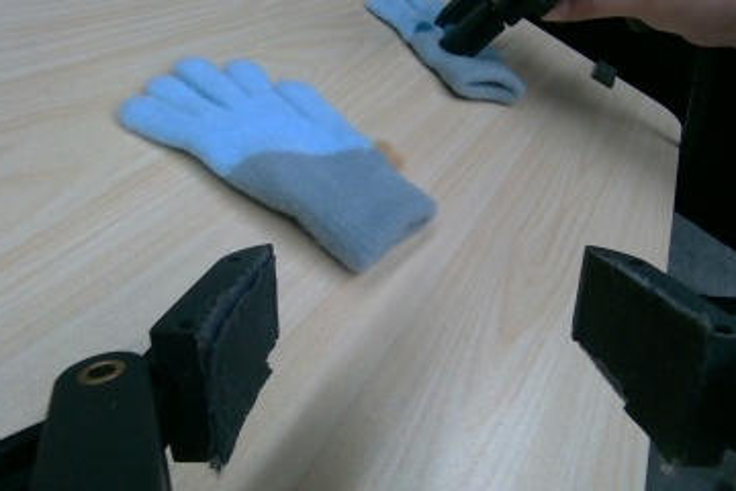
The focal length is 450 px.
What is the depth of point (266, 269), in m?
0.092
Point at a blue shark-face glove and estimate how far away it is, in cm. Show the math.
Position in the image: (260, 127)
Opposite edges: (168, 76), (414, 230)
Size in the image = √((414 − 168)² + (230 − 76)²) = 290 px
True size ≈ 13.1 cm
Distance = focal length × true size / size in the image = 450 × 13.1 / 290 = 20.3 cm
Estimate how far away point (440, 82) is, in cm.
29.4
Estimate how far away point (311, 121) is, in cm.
20.8
